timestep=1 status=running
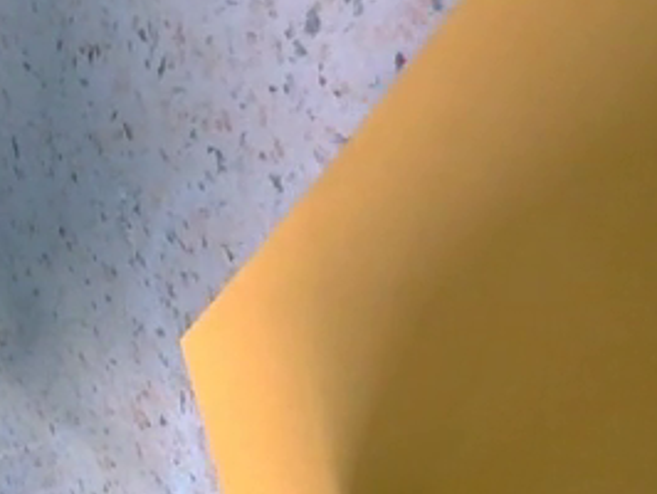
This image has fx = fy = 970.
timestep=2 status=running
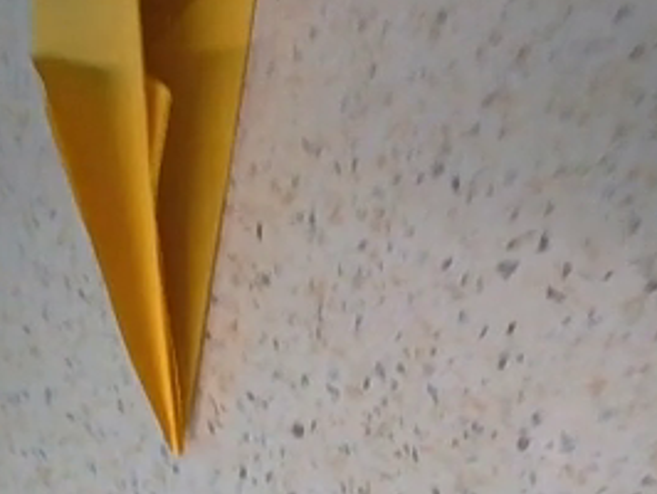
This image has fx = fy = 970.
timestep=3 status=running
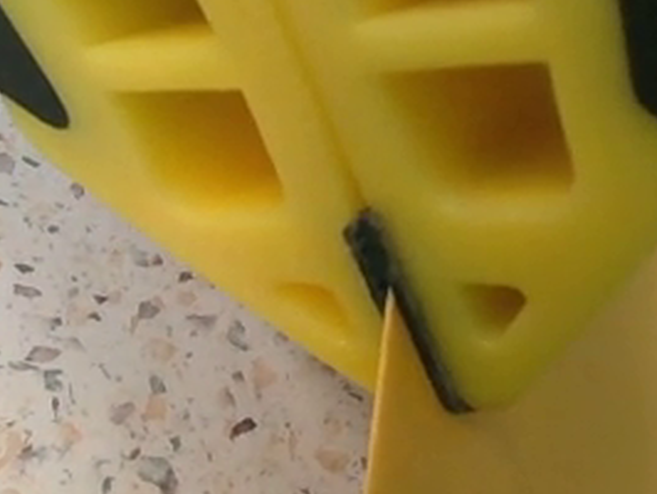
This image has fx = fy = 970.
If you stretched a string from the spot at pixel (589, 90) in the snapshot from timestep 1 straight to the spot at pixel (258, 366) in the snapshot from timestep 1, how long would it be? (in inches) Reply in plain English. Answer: Roughly 2.2 inches.
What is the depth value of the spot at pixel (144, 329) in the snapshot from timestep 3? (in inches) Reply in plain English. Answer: Looks like 5.2 inches.
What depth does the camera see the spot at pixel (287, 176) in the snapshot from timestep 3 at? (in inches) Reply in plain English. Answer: Approximately 2.4 inches.
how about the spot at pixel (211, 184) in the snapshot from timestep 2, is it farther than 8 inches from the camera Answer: yes
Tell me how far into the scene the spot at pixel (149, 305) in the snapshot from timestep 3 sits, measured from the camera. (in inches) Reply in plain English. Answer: Around 5.3 inches.
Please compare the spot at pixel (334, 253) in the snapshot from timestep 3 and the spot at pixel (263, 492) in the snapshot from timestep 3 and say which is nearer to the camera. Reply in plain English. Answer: The spot at pixel (334, 253) in the snapshot from timestep 3 is in front.
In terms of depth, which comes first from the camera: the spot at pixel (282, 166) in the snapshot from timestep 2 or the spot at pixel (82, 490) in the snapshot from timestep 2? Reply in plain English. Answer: The spot at pixel (282, 166) in the snapshot from timestep 2, I think.
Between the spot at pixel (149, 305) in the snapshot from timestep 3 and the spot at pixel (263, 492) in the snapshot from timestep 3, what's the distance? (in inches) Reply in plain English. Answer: They're about 1.2 inches apart.
